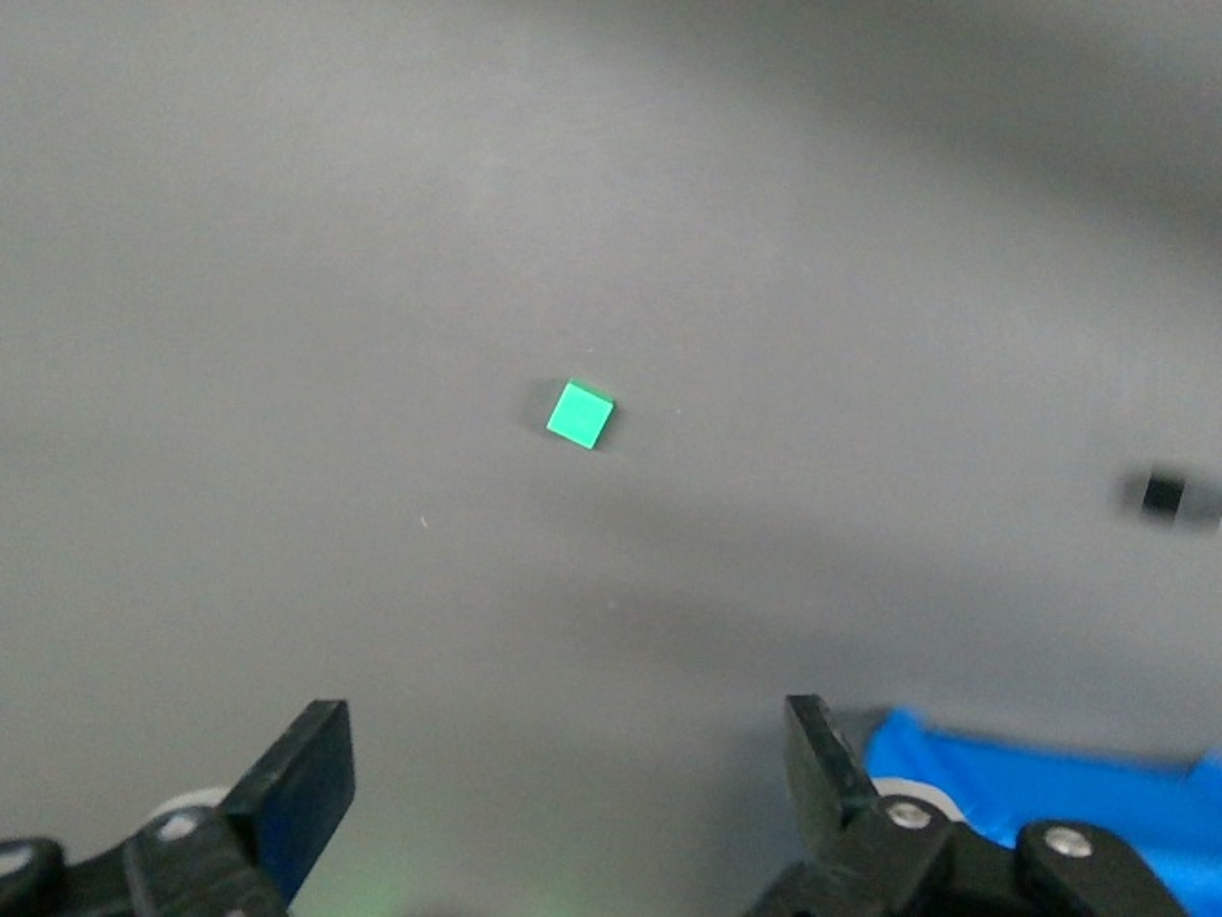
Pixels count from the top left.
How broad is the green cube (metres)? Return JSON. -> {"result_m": 0.036}
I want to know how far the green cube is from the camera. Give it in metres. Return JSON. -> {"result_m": 0.523}
